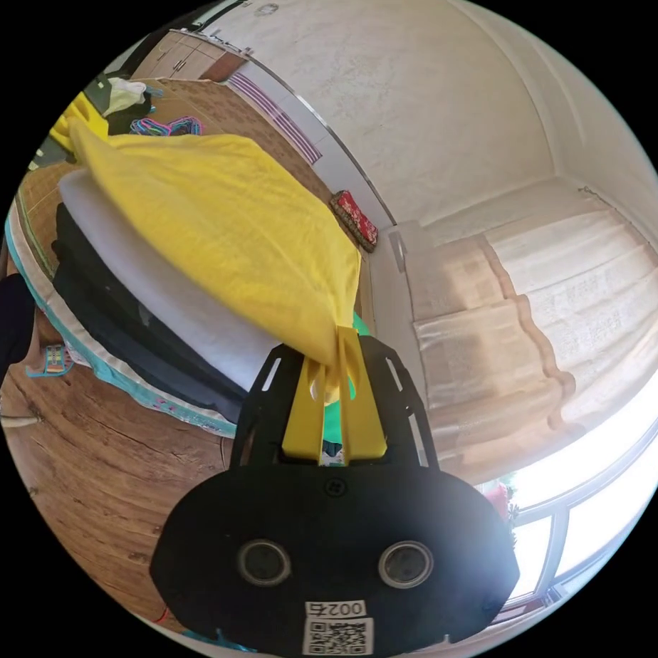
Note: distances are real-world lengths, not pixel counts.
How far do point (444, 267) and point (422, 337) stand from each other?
64.2 cm

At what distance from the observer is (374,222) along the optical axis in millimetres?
2093

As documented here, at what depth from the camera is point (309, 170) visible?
62.91 inches

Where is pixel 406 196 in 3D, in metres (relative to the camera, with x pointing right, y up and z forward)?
(0.839, 1.455, 1.808)

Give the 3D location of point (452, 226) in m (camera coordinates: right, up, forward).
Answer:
(1.221, 1.026, 1.613)

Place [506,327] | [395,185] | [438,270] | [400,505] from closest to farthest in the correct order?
[400,505], [506,327], [438,270], [395,185]

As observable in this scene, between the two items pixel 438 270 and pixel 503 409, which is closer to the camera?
pixel 503 409

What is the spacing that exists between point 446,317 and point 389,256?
2.953 ft

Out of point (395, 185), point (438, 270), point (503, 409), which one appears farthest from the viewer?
point (395, 185)

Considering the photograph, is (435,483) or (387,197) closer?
(435,483)

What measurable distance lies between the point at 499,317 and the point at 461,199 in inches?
63.67

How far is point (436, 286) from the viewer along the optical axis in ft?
4.291

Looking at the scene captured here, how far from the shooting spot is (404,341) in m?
1.254

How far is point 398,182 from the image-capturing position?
67.46 inches

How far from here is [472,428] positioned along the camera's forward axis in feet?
2.571

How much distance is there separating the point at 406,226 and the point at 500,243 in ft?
3.492

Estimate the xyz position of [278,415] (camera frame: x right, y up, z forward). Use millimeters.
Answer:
(-19, -32, 69)

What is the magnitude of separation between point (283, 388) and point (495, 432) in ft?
3.806

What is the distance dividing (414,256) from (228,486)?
1880 millimetres

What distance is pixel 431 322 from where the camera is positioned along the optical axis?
1182 mm

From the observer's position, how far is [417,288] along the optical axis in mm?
1402

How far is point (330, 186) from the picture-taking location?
1.827m

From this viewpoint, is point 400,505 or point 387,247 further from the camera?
point 387,247
